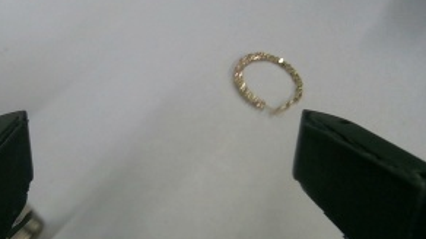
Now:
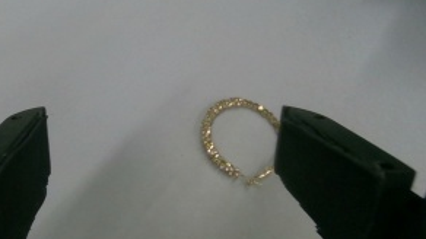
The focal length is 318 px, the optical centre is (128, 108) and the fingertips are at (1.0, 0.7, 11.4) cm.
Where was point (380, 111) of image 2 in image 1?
[377, 68]
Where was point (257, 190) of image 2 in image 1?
[280, 118]
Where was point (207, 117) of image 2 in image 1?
[239, 65]
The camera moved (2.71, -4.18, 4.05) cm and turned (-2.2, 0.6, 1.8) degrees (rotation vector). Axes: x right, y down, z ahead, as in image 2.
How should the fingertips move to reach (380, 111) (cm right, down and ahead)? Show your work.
Match in image 1: (377, 68)
Lens distortion: small
With the camera's turn undone = (377, 68) rotated by (2.2, -0.6, -1.8) degrees = (372, 48)
Shift in y = 48 - 111 = -63 px
Pixels from centre = 48 - 108 = -60 px
Depth = (focal length × move down - pixels from centre × move ahead) / shift = (318 × (-4.18) - (-60) × 4.05) / (-63) = (-1329.24 - (-243)) / (-63) = -1086.24 / (-63) = 17.2 cm
Right of the camera ≈ 13.8 cm
Down from the camera ≈ 0.2 cm
Offset = (right, down, depth) - fingertips = (13.8, 0.2, 17.2) - (1.0, 0.7, 11.4) = (12.8, -0.5, 5.8) cm
Between the fingers? no
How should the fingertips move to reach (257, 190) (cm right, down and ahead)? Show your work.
Match in image 1: (280, 118)
Lens distortion: small
With the camera's turn undone = (280, 118) rotated by (2.2, -0.6, -1.8) degrees = (276, 101)
Shift in y = 101 - 190 = -89 px
Pixels from centre = 101 - 108 = -7 px
Depth = (focal length × move down - pixels from centre × move ahead) / shift = (318 × (-4.18) - (-7) × 4.05) / (-89) = (-1329.24 - (-28.35)) / (-89) = -1300.89 / (-89) = 14.6 cm
Right of the camera = (x - centre x) × depth / focal length = (257 - 128) × 14.6 / 318 = 5.9 cm
Down from the camera = (y - centre y) × depth / focal length = (190 - 108) × 14.6 / 318 = 3.8 cm
Offset = (right, down, depth) - fingertips = (5.9, 3.8, 14.6) - (1.0, 0.7, 11.4) = (4.9, 3.1, 3.2) cm
Between the fingers? no
